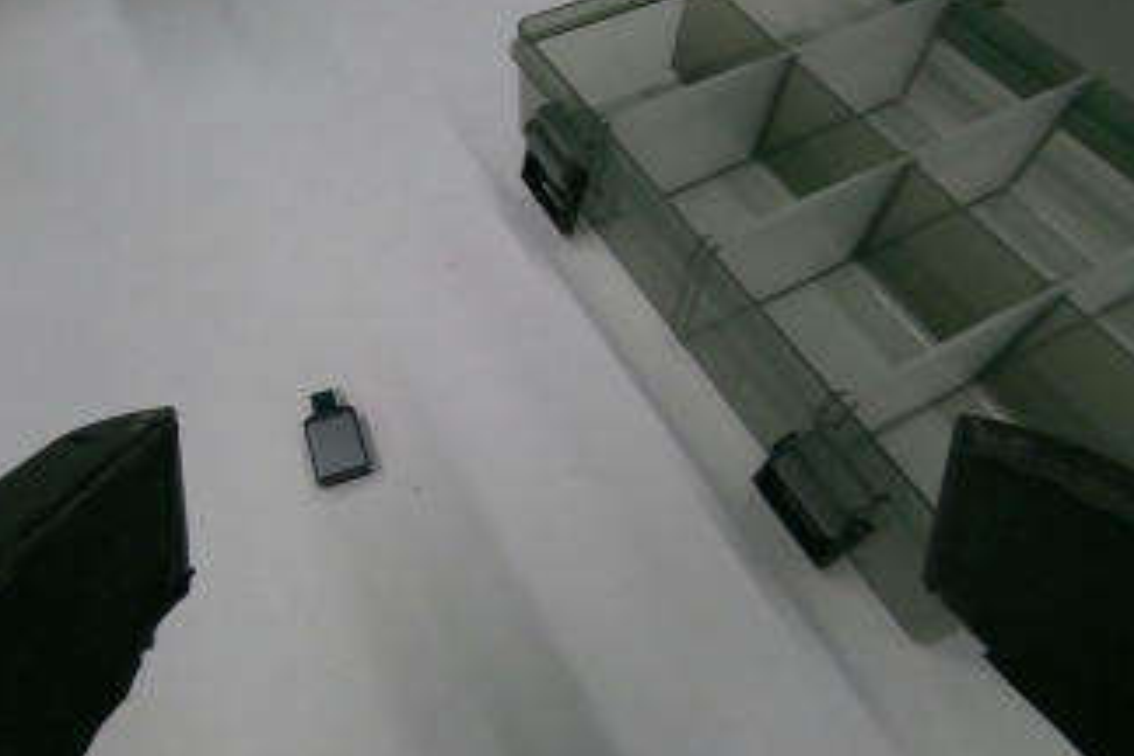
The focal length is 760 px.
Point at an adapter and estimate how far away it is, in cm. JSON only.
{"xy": [337, 439], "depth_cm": 20.0}
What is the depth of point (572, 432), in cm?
20.5
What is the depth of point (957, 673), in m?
0.17
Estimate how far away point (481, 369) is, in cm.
21.6
